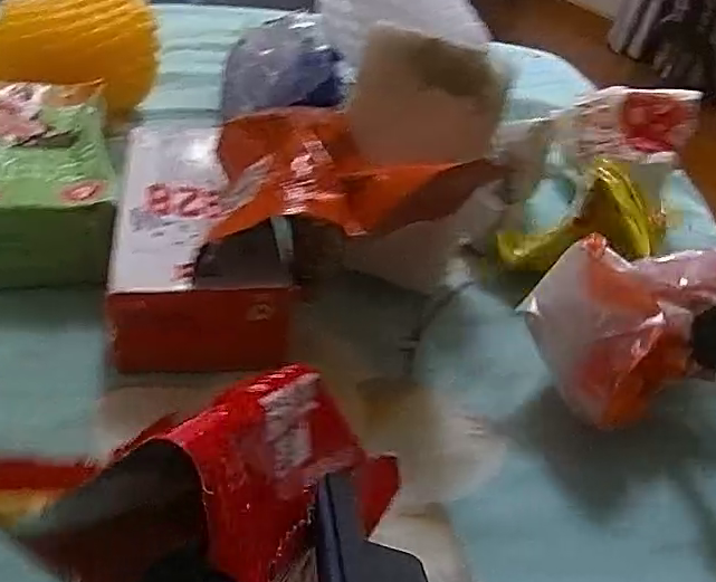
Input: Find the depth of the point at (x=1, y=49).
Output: 7.7 inches
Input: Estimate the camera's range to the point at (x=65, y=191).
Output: 6.7 inches
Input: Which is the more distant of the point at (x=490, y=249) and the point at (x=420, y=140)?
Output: The point at (x=490, y=249)
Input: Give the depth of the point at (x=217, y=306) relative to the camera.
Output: 6.3 inches
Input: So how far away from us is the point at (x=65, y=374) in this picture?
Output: 6.3 inches
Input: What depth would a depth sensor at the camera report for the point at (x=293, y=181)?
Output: 6.2 inches
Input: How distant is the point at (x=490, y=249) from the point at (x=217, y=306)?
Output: 4.6 inches
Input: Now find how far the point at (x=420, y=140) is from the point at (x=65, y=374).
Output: 4.3 inches
